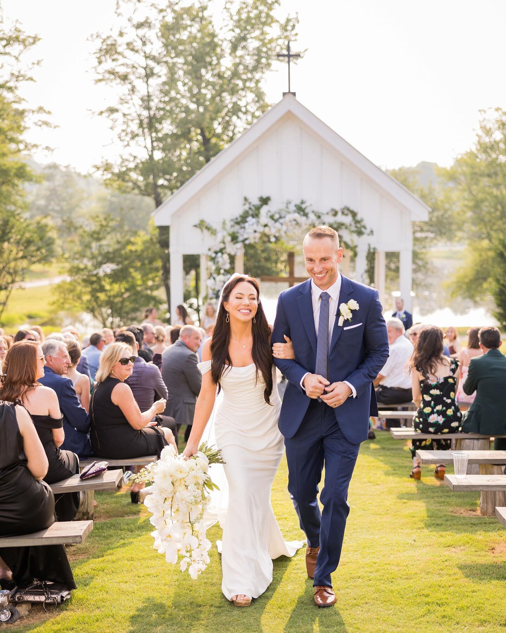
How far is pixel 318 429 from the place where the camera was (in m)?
4.78

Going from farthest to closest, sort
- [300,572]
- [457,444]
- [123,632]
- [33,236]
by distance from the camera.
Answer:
[33,236] > [457,444] > [300,572] > [123,632]

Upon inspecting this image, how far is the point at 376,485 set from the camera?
7980mm

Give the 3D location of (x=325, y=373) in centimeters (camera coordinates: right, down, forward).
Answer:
(49, 39, 478)

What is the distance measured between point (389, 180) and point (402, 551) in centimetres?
1074

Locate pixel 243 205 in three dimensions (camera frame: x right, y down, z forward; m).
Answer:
(-0.21, -2.46, 15.51)

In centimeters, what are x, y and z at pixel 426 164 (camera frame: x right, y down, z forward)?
(1810, -1589, 7338)

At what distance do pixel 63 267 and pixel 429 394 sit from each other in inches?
838

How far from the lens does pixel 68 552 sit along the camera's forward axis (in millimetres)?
6020

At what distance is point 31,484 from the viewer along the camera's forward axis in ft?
15.5

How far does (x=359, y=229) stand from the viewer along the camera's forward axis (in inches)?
608

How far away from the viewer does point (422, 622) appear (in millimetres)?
4477

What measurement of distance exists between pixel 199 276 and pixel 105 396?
63.0 feet

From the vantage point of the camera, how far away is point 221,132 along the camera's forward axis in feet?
93.3

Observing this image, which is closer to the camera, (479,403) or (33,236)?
(479,403)

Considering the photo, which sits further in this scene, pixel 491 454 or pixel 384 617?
pixel 491 454

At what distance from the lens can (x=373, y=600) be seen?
483 cm

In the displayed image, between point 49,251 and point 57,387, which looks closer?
point 57,387

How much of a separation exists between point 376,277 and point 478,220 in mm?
28504

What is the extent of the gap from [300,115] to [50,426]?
1119 centimetres

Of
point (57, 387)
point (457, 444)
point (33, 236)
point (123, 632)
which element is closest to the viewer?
point (123, 632)

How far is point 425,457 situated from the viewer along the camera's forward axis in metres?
6.88

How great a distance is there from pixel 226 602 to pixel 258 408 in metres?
1.35
